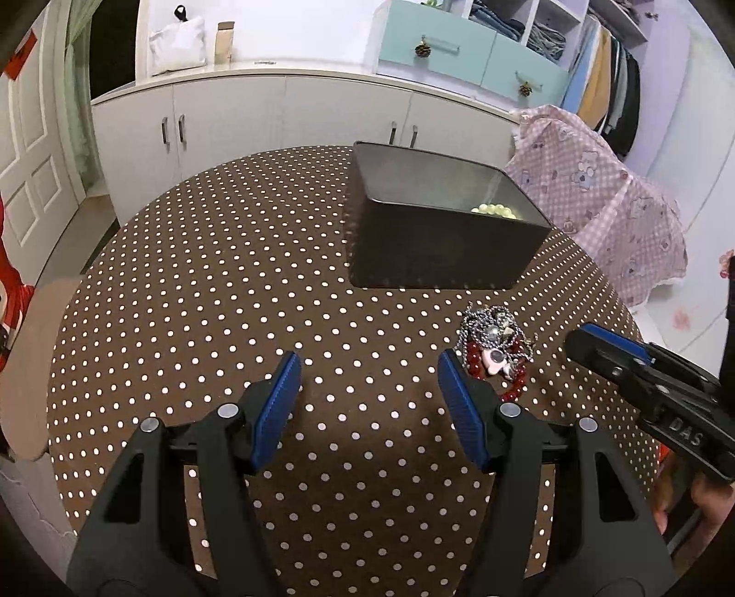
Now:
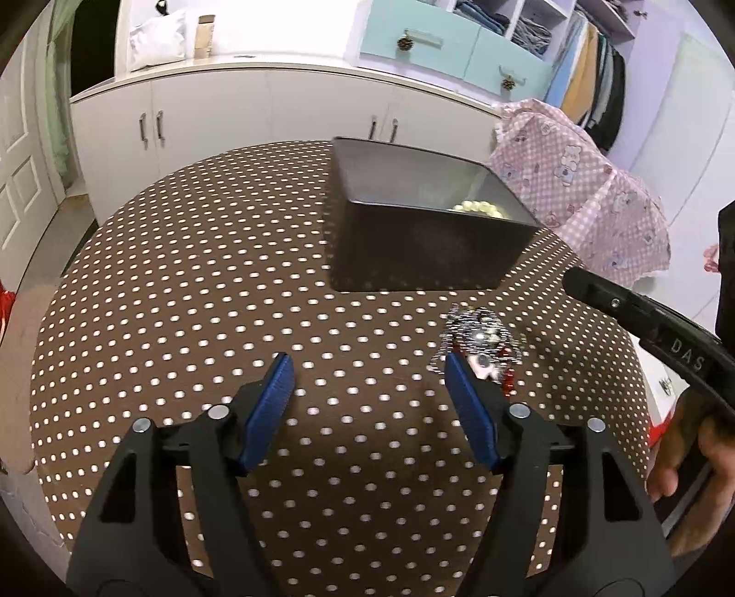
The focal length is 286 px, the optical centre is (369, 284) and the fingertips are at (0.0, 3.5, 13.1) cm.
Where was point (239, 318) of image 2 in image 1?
[260, 309]
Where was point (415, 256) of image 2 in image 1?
[433, 255]
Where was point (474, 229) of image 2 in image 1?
[489, 230]
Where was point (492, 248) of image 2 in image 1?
[507, 249]
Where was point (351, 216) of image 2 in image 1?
[372, 215]
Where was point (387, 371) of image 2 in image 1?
[402, 363]
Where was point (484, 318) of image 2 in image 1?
[499, 313]
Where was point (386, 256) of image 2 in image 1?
[404, 254]
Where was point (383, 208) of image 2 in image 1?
[401, 208]
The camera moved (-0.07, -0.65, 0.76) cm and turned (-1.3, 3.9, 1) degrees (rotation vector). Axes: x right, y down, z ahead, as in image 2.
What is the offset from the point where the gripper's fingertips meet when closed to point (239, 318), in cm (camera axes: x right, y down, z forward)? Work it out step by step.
Match in image 1: (260, 309)
Lens distortion: small
Corrected for the turn = (260, 309) rotated by (1.3, -3.9, -1) degrees = (238, 305)
Shift in y = 305 − 318 = -13 px
Pixels from centre = 305 − 284 = 21 px
Depth = (focal length × move down − pixels from centre × move ahead) ÷ shift = (286 × (-0.65) − 21 × 0.76) ÷ (-13) = (-185.9 − 15.96) ÷ (-13) = -201.86 ÷ (-13) = 15.5 cm
Right of the camera ≈ -7.6 cm
Down from the camera ≈ 2.0 cm
Offset = (right, down, depth) − fingertips = (-7.6, 2.0, 15.5) − (0.0, 3.5, 13.1) = (-7.6, -1.5, 2.4) cm
Between the fingers? no
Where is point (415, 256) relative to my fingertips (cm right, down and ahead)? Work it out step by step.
Match in image 1: (433, 255)
Lens distortion: small
Corrected for the turn = (433, 255) rotated by (1.3, -3.9, -1) degrees = (412, 248)
Shift in y = 248 − 256 = -8 px, too small to triangulate
Depth by eye ≈ 16.9 cm
Right of the camera = (x − centre x) × depth ÷ focal length = (415 − 369) × 16.9 ÷ 286 = 2.7 cm
Down from the camera = (y − centre y) × depth ÷ focal length = (256 − 284) × 16.9 ÷ 286 = -1.7 cm
Offset = (right, down, depth) − fingertips = (2.7, -1.7, 16.9) − (0.0, 3.5, 13.1) = (2.7, -5.2, 3.8) cm
Between the fingers? no
